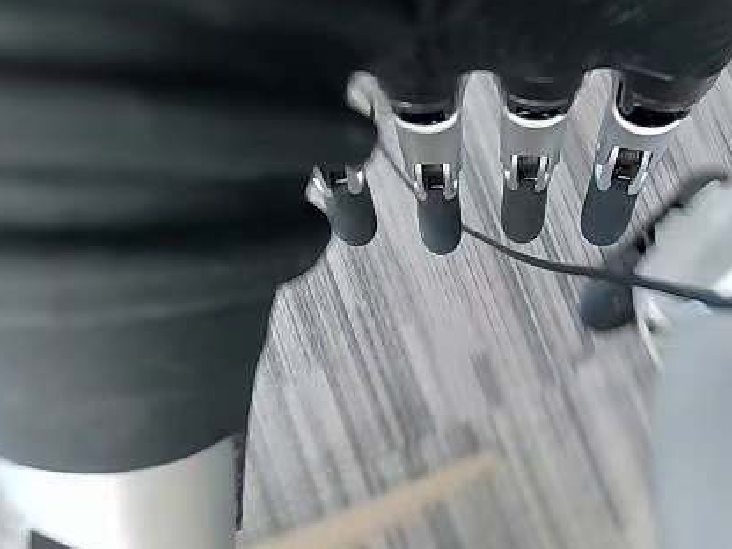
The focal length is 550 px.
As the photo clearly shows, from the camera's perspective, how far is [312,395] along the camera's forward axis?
27.87 inches

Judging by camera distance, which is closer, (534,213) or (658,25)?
(658,25)

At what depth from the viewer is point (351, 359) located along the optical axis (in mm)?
687

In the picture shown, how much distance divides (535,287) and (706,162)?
20.0cm

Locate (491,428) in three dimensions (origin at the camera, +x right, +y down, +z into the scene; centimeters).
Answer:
(14.0, 17.2, 59.5)

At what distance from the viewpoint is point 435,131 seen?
138 millimetres

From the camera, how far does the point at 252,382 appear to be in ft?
0.23

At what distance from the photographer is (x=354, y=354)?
2.247 ft

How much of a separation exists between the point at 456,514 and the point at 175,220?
0.63m

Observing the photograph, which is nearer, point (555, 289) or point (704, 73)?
point (704, 73)

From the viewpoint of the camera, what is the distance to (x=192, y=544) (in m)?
0.07

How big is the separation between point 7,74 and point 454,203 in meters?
0.14

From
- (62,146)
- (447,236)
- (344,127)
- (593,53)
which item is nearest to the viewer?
(62,146)

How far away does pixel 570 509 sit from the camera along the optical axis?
0.55 metres

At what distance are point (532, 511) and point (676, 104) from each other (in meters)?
0.54

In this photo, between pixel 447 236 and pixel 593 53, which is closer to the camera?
pixel 593 53

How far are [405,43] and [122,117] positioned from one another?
36 mm

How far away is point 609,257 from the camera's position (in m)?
0.56

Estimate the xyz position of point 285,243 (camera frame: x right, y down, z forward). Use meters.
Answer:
(-0.009, -0.003, 0.063)

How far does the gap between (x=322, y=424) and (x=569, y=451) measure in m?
0.31

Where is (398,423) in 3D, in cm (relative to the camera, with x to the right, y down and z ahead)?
(3.8, 17.8, 64.7)

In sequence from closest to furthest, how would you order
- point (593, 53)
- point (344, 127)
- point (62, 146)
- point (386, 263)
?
point (62, 146) < point (344, 127) < point (593, 53) < point (386, 263)

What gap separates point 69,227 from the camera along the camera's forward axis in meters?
0.05
